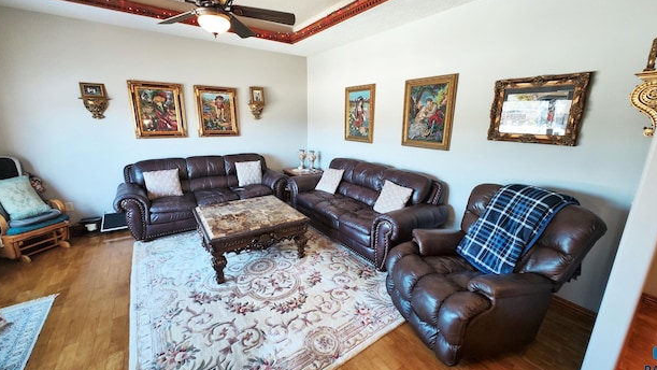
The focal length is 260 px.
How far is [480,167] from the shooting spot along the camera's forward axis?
2.61 metres

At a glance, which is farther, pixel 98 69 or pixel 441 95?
pixel 98 69

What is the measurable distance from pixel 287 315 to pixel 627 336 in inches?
76.0

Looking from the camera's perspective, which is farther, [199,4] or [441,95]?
[441,95]

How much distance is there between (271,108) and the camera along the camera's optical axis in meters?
4.78

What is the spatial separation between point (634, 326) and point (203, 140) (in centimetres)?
485

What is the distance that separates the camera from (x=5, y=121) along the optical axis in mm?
3028

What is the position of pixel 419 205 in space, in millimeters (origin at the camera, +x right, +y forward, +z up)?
(1003, 2791, -229)

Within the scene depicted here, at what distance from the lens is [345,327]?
1.97 m

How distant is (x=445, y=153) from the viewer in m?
2.92

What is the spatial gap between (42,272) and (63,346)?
1386mm

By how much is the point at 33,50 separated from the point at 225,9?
2831 mm

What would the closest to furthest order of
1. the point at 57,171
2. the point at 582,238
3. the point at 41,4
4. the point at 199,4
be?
the point at 582,238, the point at 199,4, the point at 41,4, the point at 57,171

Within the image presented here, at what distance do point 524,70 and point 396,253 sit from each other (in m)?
1.94

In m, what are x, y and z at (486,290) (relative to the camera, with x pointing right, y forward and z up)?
(0.94, 1.52, -0.63)

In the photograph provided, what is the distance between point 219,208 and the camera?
9.90ft

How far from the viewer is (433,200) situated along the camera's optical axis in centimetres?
290

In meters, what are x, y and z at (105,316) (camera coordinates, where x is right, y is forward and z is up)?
(-1.76, 2.07, -1.04)

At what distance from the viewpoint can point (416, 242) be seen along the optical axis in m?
2.15

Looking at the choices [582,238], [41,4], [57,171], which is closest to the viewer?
[582,238]

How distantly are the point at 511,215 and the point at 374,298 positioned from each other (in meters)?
1.30

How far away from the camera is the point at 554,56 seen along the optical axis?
79.9 inches
